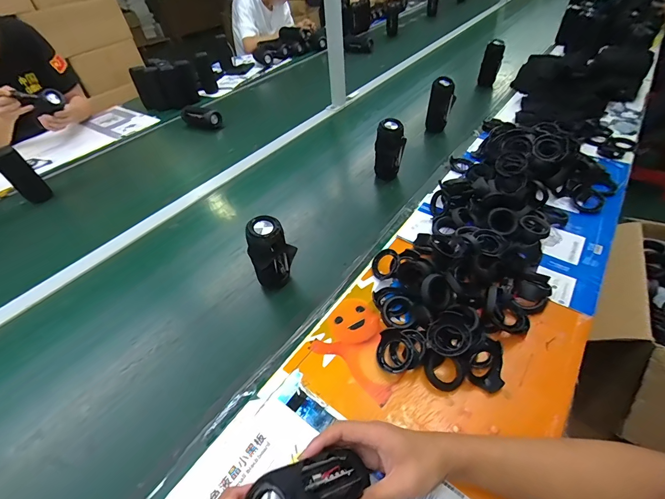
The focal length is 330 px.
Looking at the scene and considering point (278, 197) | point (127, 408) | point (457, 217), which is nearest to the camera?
point (127, 408)

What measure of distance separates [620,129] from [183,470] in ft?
4.346

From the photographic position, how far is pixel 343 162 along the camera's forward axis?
139.5cm

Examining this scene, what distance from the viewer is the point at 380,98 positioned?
4.075 ft

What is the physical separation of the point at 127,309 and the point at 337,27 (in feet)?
3.550

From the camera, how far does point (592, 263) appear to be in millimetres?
641

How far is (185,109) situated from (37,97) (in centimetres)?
44.7

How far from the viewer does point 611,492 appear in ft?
1.149

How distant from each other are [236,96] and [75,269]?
90.3cm

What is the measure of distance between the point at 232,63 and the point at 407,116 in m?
1.101

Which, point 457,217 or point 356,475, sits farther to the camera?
point 457,217

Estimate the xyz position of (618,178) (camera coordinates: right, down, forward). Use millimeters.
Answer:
(687, -170, 800)

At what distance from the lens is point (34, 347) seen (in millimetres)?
733

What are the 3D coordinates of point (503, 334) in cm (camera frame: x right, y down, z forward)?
(28.2, 14.0, 54.9)

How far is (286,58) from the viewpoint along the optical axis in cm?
183.8

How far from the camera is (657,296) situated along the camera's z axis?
2.334 ft

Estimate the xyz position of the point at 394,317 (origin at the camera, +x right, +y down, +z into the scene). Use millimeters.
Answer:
(110, 119, 589)

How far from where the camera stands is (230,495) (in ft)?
1.030

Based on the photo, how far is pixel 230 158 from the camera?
135.4 cm

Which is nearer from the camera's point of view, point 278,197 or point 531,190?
point 531,190

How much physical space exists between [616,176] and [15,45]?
196.9 centimetres

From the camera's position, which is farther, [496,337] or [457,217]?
[457,217]

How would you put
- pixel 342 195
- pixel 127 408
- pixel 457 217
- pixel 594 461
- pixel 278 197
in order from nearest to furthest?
pixel 594 461 < pixel 127 408 < pixel 457 217 < pixel 278 197 < pixel 342 195
